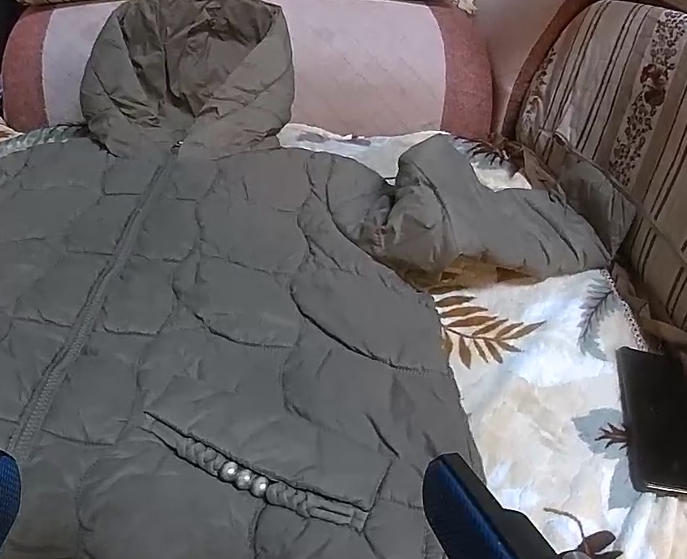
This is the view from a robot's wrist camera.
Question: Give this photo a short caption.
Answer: Grey hooded jacket laid out flat

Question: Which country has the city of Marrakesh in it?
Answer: Marrakesh is in Morocco.

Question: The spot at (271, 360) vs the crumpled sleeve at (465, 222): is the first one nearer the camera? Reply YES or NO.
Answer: YES

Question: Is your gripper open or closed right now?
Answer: My gripper is open, with its two fingers wide apart.

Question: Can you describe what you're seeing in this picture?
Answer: A grey quilted jacket with a hood is spread out on a light leaf-patterned cover, with cushions behind it, a dark flat object to the right and my gripper's tips at the bottom edge.

